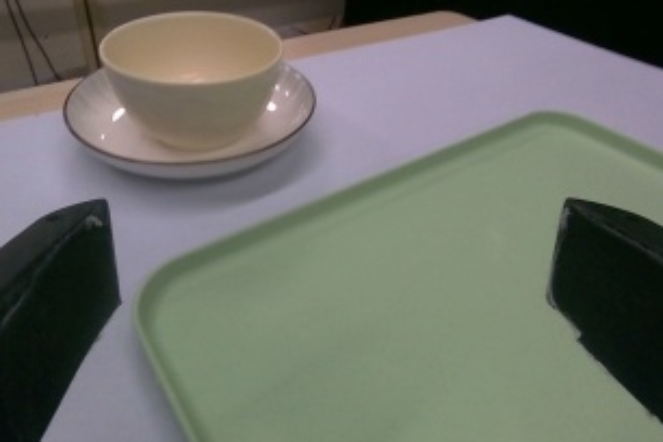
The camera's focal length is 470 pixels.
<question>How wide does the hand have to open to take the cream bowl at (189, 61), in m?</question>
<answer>0.103</answer>
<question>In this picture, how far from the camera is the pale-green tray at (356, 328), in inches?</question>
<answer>8.9</answer>
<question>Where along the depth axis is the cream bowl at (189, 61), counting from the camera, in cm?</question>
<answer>36.9</answer>
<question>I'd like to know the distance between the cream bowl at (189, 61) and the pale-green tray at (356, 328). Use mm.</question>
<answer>245</answer>
